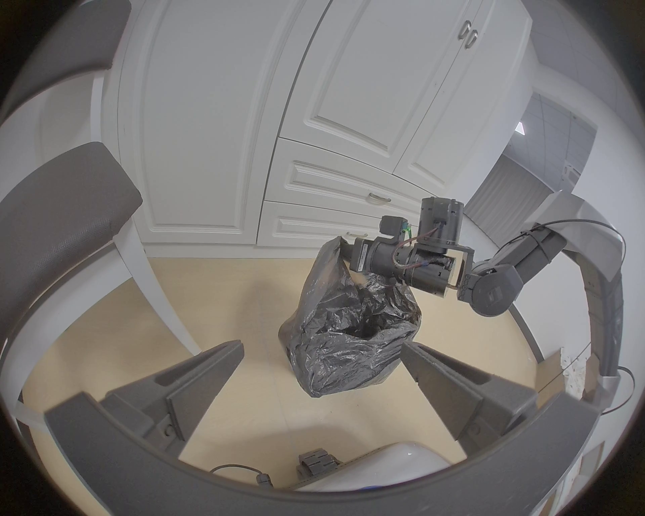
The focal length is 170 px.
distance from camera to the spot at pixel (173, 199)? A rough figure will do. Close to 37 centimetres.
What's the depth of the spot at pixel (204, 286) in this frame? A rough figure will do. It's 50 centimetres away.
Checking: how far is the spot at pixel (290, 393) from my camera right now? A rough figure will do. The camera is 38 centimetres from the spot at pixel (290, 393).
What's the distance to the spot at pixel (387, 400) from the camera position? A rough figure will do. Maybe 44 centimetres.
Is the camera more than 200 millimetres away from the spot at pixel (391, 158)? Yes
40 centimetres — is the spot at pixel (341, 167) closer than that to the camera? No
